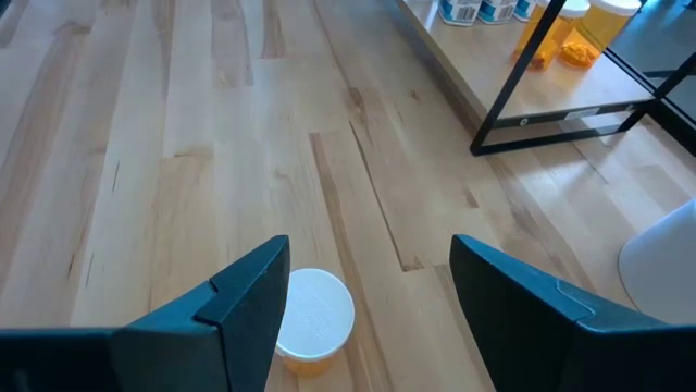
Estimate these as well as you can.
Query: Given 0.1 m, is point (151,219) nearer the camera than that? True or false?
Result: false
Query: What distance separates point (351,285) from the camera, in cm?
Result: 25.1 cm
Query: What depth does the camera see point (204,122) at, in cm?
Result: 33.5 cm
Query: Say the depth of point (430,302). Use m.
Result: 0.249 m
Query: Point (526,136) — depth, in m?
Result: 0.356 m
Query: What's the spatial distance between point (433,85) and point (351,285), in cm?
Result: 26.1 cm
